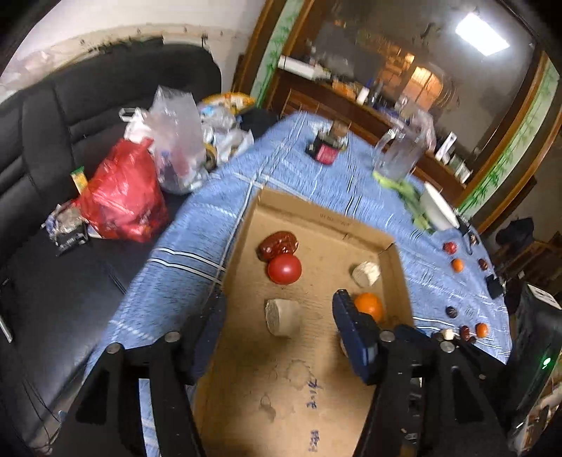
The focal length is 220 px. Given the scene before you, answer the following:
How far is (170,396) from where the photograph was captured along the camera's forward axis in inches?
1.75

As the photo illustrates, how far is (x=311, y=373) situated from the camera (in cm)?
16.3

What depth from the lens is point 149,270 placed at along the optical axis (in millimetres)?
172

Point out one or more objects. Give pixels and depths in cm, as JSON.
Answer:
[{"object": "tomato", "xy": [285, 269], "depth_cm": 19.8}]

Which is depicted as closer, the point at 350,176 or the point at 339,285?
the point at 339,285

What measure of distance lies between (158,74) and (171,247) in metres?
0.93

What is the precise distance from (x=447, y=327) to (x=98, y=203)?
76.0 cm

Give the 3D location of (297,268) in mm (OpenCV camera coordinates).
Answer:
(17, 30, 204)

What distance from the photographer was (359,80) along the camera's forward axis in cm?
92.0

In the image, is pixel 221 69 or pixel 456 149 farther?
pixel 221 69

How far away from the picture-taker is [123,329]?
130mm

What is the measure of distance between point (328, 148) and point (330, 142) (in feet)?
0.04

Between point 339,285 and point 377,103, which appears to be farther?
point 377,103

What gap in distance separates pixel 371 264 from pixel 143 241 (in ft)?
1.79

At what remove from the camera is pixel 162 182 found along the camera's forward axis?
59.6cm

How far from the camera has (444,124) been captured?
2.601 feet

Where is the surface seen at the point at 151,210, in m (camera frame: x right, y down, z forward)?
(-0.345, -0.070, 0.504)

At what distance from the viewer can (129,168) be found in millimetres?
420
